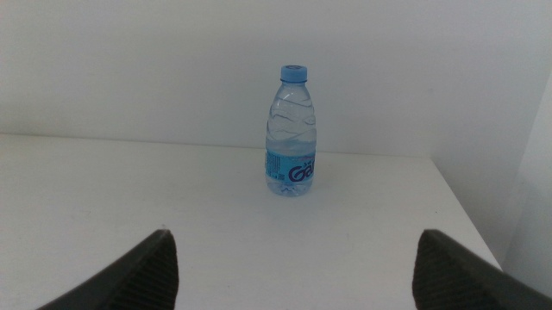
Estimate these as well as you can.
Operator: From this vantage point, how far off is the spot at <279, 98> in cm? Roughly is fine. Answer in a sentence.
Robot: The camera's distance to the spot at <279, 98> comes out to 48 centimeters.
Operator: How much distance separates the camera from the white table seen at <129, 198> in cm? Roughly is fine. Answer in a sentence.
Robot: The range from the camera to the white table seen at <129, 198> is 50 centimeters.
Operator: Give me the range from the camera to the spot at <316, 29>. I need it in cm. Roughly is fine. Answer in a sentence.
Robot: The range from the camera to the spot at <316, 29> is 57 centimeters.
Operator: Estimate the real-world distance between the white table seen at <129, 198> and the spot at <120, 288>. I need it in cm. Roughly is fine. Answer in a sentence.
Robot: Measured point to point, the white table seen at <129, 198> and the spot at <120, 288> are 44 centimeters apart.
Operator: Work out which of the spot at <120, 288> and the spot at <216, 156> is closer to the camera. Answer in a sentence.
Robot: The nearer to the camera, of the spot at <120, 288> and the spot at <216, 156>, is the spot at <120, 288>.
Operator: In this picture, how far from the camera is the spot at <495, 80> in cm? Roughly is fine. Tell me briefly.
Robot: The spot at <495, 80> sits 58 centimeters from the camera.
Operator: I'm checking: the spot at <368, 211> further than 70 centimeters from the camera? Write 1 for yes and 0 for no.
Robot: 0
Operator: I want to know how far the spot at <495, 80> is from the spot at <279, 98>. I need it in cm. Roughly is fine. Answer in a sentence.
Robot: The distance of the spot at <495, 80> from the spot at <279, 98> is about 34 centimeters.
